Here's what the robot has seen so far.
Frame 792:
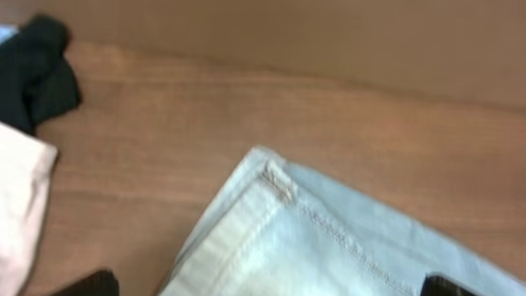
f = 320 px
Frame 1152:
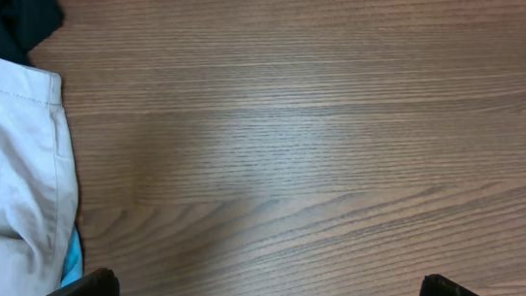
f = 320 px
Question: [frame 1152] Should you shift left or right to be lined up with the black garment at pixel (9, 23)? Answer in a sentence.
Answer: Measured against the claw, the black garment at pixel (9, 23) lies left.

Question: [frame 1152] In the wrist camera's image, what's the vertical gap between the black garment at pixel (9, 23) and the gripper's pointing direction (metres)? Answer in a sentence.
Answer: To bring the jaws onto the black garment at pixel (9, 23) vertically in the wrist view, the gripper should travel 0.071m up.

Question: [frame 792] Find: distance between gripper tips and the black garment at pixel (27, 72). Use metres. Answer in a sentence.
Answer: From the fingertips, the distance to the black garment at pixel (27, 72) comes to 0.322m.

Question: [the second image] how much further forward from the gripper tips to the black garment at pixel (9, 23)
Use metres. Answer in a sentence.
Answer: For the fingertips to be even with the black garment at pixel (9, 23), the arm must advance 0.219m.

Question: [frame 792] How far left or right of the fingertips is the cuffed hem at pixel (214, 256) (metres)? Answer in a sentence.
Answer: Centering the tool tip on the cuffed hem at pixel (214, 256) calls for a sideways translation of 0.051m to the left.

